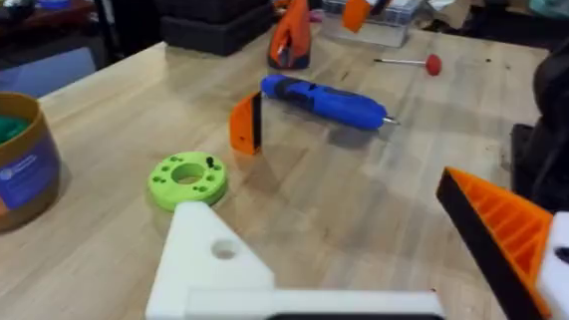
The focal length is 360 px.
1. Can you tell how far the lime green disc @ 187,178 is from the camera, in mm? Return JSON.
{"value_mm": 435}
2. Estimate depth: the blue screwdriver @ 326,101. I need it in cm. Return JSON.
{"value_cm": 53.0}
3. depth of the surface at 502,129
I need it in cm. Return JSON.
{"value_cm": 54.7}
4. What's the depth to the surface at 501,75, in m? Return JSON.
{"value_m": 0.699}
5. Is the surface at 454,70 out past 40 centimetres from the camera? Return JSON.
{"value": true}
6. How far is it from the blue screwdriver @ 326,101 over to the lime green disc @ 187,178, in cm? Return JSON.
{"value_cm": 22.9}
